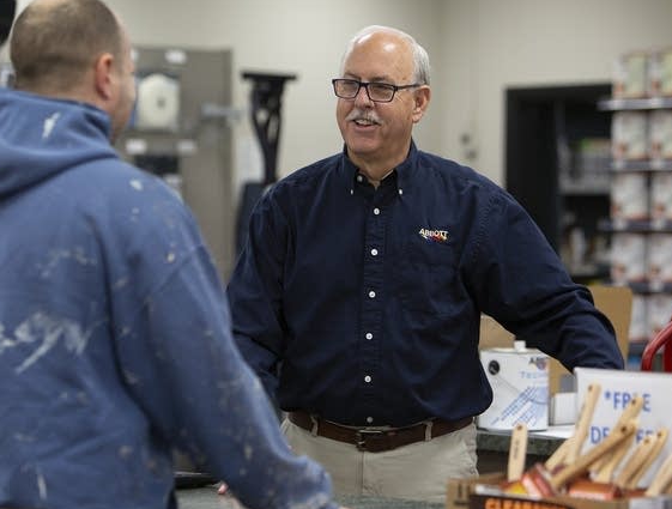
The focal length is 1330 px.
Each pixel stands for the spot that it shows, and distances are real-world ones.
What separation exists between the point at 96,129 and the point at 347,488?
1.49 metres

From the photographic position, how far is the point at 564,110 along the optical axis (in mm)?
12620

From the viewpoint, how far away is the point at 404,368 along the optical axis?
2.92 m

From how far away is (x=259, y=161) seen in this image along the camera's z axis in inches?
361

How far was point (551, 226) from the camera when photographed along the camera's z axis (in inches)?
426

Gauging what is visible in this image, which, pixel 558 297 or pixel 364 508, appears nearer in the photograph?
pixel 364 508

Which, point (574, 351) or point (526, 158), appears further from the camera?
point (526, 158)

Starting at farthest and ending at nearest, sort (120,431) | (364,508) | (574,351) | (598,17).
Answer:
(598,17) → (574,351) → (364,508) → (120,431)

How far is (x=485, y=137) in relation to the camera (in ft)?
34.9

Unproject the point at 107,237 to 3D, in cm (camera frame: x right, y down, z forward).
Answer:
(-28, -2, 162)

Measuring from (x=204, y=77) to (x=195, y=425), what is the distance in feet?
24.5

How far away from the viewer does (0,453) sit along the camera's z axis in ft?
5.32

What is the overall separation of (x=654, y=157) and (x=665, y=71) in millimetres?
599

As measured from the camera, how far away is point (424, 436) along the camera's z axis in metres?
2.97

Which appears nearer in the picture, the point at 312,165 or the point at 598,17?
the point at 312,165

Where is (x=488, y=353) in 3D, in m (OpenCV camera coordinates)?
(0.40, 0.26, 3.54)

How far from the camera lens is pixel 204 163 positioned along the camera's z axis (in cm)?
893

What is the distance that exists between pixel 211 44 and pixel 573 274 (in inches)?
147

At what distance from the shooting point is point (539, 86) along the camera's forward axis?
10232 millimetres

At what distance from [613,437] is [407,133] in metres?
1.35

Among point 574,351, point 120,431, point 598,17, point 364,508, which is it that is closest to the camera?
point 120,431

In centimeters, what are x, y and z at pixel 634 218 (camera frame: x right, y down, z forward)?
(211, -25, 941)

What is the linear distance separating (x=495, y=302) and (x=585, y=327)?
0.25 m
